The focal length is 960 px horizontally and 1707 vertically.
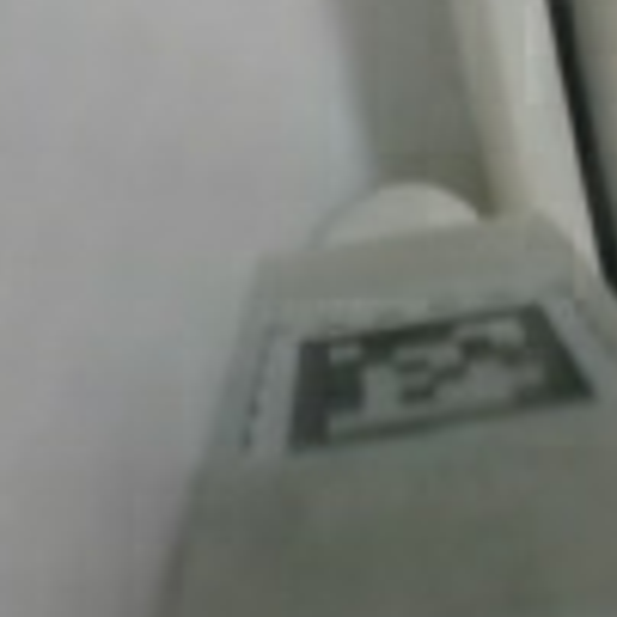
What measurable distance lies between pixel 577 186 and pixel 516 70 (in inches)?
0.44

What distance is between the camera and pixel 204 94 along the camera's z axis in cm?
13.8

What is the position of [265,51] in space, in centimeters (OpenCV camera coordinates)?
(-0.6, -2.0, 13.8)

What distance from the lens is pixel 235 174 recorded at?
0.14 m

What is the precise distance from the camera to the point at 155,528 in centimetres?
13.9

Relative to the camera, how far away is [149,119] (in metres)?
0.14

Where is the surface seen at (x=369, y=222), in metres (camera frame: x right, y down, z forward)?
(0.008, -0.007, 0.134)

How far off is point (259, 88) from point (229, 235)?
1.2cm

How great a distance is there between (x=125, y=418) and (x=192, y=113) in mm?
26

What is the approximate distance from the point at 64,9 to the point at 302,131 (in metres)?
0.03

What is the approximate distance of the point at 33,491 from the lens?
0.14 m

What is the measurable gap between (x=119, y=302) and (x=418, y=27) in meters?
0.05

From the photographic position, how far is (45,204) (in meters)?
0.14

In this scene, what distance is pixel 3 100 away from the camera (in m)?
0.14

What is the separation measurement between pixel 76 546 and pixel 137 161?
0.104 feet

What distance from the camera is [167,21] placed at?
138mm

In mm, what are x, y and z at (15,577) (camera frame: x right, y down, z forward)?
(-41, 22, 139)

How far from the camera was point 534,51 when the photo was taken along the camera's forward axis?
118 millimetres
